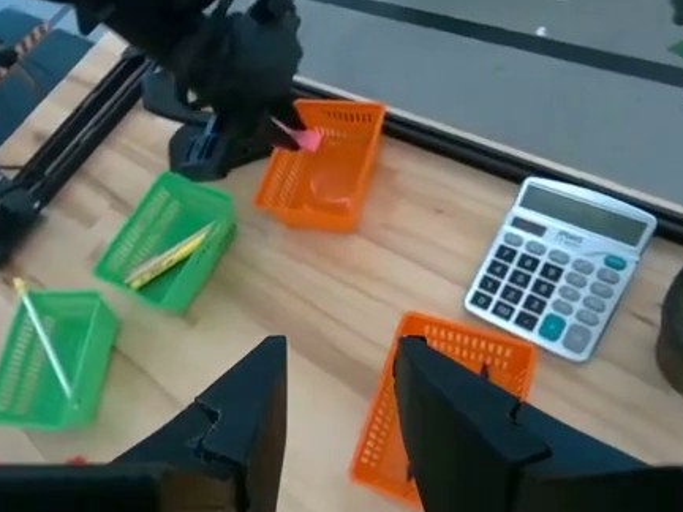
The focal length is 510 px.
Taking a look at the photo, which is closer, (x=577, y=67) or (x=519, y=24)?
(x=577, y=67)

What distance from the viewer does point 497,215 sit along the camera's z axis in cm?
55.2

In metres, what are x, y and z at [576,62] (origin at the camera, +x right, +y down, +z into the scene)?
(0.724, -0.599, 1.664)

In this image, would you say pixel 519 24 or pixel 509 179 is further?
pixel 519 24

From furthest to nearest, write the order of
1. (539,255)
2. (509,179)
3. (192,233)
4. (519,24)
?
(519,24) → (192,233) → (509,179) → (539,255)

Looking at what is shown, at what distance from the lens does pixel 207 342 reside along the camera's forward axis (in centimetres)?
55.5

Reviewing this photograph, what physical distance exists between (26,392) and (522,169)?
1.966ft

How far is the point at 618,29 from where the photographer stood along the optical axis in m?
1.684

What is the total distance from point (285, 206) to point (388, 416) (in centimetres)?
26.6

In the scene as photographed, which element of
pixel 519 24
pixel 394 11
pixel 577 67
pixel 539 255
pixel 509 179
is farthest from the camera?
pixel 394 11

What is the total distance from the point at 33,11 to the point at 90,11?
2786 mm

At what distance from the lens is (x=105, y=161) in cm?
72.4

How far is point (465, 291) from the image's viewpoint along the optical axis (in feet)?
1.709

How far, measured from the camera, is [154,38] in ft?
1.214

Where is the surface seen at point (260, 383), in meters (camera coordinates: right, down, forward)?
(-0.013, 0.020, 0.080)

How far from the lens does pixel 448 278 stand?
53.1 cm

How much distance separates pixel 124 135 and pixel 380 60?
1314 millimetres

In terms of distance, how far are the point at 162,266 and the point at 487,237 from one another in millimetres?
365

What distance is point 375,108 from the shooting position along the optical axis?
0.581 meters

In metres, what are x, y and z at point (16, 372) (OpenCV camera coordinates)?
(-0.367, 0.132, 0.545)

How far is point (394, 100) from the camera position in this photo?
1754 mm

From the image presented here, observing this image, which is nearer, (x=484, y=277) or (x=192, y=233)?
(x=484, y=277)

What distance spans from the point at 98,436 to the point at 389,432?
0.314 meters
